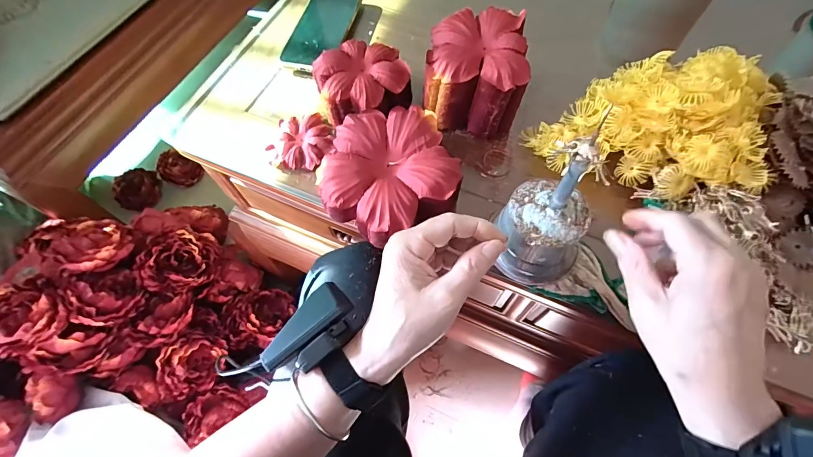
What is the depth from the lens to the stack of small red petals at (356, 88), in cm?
44.6
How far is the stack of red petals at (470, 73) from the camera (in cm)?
43.1
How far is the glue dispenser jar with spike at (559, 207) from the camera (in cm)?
31.1
